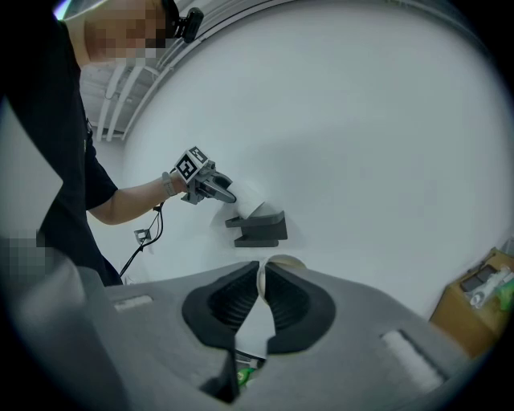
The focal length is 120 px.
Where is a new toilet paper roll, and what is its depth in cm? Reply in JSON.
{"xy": [249, 200], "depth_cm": 33.8}
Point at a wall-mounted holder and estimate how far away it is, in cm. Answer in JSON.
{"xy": [261, 231], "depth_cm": 42.1}
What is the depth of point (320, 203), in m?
0.341
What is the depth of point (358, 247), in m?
0.298
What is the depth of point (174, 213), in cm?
63.2
